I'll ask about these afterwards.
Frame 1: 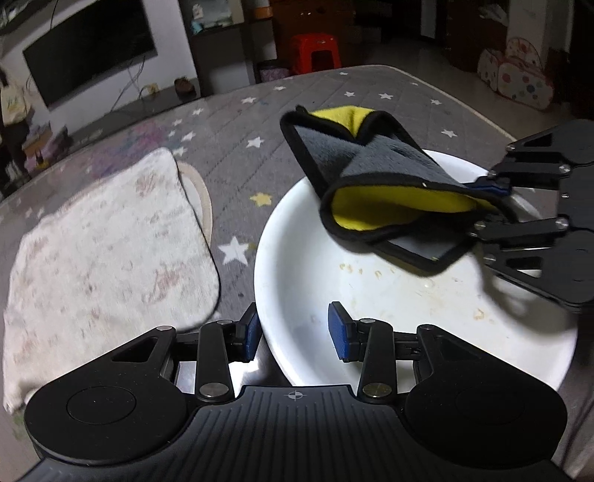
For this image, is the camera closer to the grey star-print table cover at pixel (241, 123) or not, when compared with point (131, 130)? yes
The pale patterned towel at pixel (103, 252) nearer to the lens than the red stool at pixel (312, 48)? yes
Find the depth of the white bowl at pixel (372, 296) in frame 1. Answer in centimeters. 17.7 cm
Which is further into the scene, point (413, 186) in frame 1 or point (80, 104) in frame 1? point (80, 104) in frame 1
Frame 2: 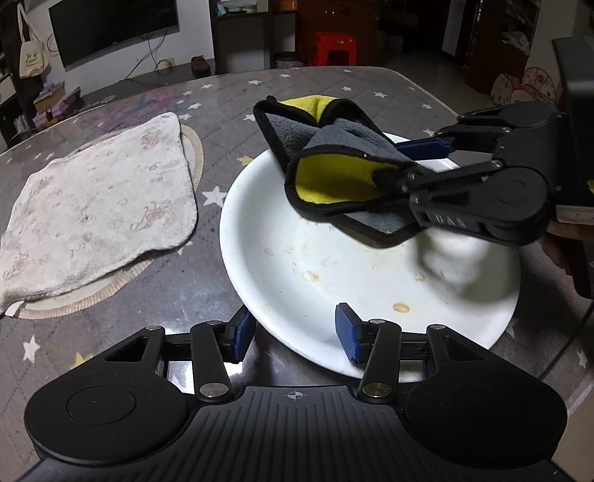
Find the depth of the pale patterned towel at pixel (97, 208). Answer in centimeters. 24.5 cm
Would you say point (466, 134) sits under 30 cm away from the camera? yes
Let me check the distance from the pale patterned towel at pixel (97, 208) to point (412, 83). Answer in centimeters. 60.9 cm
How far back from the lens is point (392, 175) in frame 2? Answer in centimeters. 19.5 cm
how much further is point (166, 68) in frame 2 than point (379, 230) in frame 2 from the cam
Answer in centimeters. 150.1 cm
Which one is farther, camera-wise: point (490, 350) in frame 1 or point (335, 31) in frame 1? point (335, 31) in frame 1
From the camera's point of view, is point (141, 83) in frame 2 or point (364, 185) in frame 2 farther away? point (141, 83) in frame 2
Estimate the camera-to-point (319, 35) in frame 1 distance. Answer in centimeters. 160.6 cm
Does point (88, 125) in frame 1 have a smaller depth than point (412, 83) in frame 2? no
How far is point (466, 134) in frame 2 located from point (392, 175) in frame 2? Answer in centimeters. 6.7 cm
